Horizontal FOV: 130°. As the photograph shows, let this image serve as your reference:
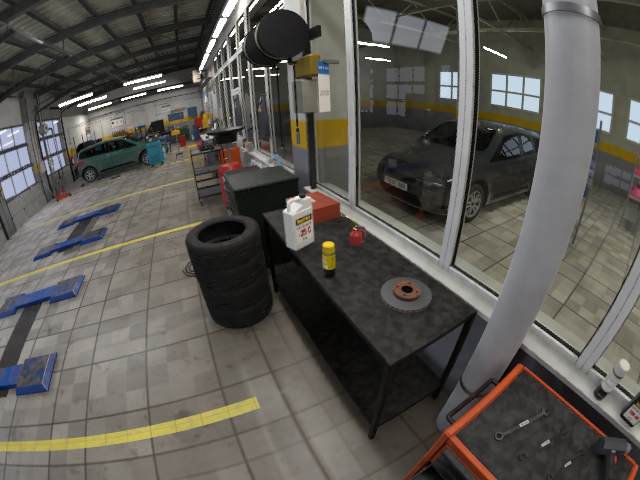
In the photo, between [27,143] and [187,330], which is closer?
[187,330]

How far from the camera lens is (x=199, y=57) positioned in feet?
34.470

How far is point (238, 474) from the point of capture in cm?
120.0

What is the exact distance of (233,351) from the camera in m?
2.074

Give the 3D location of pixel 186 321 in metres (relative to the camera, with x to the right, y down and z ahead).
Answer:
(-1.248, 0.762, 2.362)

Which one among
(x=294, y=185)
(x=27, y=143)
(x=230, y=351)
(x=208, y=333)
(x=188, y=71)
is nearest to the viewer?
(x=230, y=351)

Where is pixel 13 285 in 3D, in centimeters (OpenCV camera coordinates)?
(-519.1, 77.1, 268.5)

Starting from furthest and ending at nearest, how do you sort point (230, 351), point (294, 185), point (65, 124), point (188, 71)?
1. point (188, 71)
2. point (65, 124)
3. point (294, 185)
4. point (230, 351)

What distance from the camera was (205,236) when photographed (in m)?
2.365

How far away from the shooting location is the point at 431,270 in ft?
4.949

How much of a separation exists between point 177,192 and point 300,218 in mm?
5333

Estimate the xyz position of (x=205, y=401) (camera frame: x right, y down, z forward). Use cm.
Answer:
(-80.6, 113.7, 164.9)

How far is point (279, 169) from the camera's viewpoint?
2984 millimetres

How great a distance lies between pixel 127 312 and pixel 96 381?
35.75 inches

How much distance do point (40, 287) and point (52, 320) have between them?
46.06 inches

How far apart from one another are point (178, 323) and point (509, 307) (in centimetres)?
256.0

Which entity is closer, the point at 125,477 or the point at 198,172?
the point at 125,477

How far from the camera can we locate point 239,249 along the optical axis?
1975 mm

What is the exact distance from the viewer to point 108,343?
6.655 ft

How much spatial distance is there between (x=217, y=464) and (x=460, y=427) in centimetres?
141.3

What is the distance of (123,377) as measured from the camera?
5.680ft

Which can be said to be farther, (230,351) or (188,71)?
(188,71)

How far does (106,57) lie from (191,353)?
1095.2 centimetres
